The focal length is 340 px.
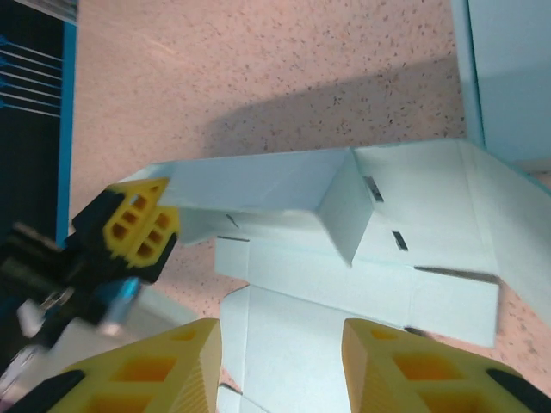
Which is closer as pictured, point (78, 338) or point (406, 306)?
point (78, 338)

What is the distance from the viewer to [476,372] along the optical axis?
0.202ft

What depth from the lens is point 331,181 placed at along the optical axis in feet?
0.46

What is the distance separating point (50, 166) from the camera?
2.114 ft

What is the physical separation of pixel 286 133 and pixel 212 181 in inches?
4.45

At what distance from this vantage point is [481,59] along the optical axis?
15.9 cm

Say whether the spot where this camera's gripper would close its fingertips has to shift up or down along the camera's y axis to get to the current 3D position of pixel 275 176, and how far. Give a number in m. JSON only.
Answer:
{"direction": "up", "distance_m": 0.051}

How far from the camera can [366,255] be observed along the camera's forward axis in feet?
0.76

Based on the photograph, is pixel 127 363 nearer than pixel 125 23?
Yes

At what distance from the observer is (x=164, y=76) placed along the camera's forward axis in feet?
1.34

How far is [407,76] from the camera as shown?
22.2cm

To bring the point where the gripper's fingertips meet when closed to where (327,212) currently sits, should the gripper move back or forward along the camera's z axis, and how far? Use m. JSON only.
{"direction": "forward", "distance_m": 0.046}

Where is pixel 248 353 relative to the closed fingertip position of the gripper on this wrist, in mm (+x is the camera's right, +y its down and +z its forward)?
(-27, 95, 211)

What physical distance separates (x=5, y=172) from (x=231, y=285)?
1.749 ft

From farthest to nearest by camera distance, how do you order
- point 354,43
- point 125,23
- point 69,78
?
1. point 69,78
2. point 125,23
3. point 354,43

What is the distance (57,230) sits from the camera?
0.65m

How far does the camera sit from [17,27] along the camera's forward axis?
0.60 meters

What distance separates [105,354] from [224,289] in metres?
0.26

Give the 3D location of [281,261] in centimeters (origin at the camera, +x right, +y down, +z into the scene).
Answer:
(0.4, 4.3, 28.3)

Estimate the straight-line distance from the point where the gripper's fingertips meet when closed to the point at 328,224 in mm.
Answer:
59

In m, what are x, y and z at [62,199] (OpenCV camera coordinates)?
(-0.418, -0.021, 0.652)

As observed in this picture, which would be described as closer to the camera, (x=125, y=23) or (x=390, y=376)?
(x=390, y=376)

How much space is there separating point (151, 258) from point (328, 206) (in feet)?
0.42

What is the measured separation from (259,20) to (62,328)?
0.29 m

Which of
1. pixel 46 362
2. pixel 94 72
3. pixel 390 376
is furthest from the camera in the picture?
pixel 94 72

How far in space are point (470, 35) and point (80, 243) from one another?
0.766 feet

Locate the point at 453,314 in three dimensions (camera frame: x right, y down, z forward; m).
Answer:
(0.105, 0.062, 0.200)
